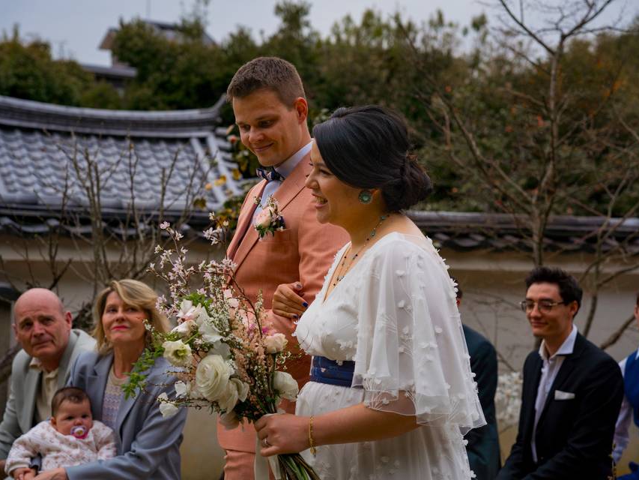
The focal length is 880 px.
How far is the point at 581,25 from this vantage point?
617 centimetres

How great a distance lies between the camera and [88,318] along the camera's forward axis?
6.95 m

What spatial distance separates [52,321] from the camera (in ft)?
17.1

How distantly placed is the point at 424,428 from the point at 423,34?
14.8 m

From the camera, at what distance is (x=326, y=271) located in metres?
2.93

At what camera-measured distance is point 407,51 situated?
745cm

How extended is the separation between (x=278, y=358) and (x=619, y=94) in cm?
1154

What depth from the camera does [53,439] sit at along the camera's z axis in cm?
448

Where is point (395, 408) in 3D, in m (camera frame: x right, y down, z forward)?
(0.21, 0.46, 2.38)

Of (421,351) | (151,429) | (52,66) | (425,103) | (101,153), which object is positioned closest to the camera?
(421,351)

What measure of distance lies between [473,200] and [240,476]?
9.48m

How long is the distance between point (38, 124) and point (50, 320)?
6.03 meters

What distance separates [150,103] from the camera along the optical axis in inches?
707

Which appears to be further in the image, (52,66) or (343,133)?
(52,66)

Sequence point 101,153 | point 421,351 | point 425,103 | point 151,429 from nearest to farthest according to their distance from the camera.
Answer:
point 421,351, point 151,429, point 425,103, point 101,153

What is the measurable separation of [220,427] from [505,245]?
561 centimetres

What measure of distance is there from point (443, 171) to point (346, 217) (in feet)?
34.9

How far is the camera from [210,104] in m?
18.0

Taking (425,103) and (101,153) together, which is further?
(101,153)

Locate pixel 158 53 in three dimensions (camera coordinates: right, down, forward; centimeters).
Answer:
(-349, -403, 1914)

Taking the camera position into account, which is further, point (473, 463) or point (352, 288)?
point (473, 463)

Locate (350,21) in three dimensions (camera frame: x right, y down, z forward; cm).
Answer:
(70, -500, 2015)

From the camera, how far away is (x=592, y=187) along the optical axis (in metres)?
7.49
